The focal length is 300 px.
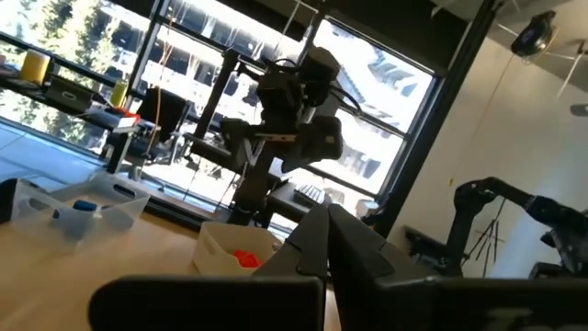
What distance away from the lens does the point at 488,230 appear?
11.222 ft

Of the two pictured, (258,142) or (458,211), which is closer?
(258,142)

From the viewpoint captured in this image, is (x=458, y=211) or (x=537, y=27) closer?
(x=458, y=211)

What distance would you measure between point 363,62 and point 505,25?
1.417 m

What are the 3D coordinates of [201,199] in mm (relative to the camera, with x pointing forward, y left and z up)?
(3491, 1119, -362)

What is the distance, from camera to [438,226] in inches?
134.85

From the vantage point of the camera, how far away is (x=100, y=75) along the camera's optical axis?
3256mm

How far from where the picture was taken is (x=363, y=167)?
150.56 inches

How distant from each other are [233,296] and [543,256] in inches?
153.74

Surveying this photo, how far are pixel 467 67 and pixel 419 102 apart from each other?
312.5 centimetres

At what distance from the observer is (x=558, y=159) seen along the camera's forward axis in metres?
3.162

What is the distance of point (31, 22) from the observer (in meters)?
3.070

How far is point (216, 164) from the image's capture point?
1.281 meters

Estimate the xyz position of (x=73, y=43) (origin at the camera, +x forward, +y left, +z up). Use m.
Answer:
(3.161, 2.411, 1.342)

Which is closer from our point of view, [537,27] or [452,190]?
[537,27]

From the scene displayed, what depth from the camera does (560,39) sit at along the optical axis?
2.606 metres

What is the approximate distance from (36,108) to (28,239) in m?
3.680

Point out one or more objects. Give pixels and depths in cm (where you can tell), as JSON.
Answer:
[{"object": "clear bin", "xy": [38, 199]}, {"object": "blue block", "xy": [83, 206], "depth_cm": 51.6}]
